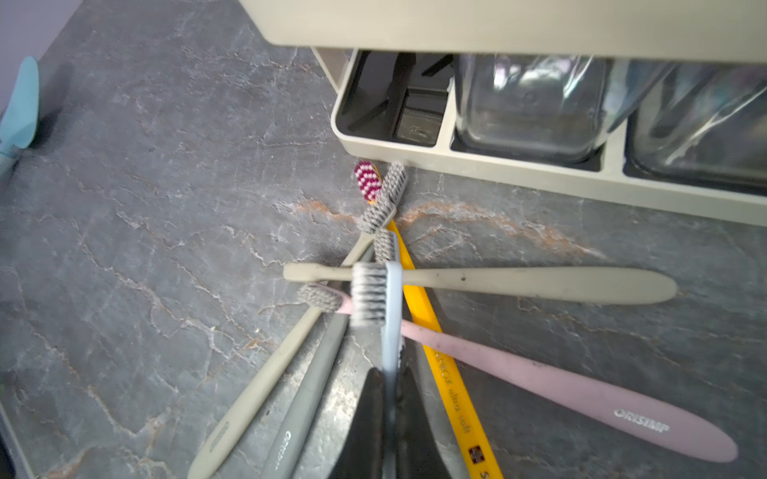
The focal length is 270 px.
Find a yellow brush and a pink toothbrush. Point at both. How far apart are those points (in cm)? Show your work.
Yellow brush: pixel (477, 454), depth ≈ 11.7 cm
Pink toothbrush: pixel (643, 416), depth ≈ 10.5 cm
Gap across the image ≈ 6.5 cm
Depth gap = 11.7 − 10.5 = 1.2 cm
Distance = √(gap across the image² + depth gap²) = √(6.5² + 1.2²) = 6.6 cm
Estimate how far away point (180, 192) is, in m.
0.212
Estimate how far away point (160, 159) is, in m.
0.227
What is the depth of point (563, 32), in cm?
6.9
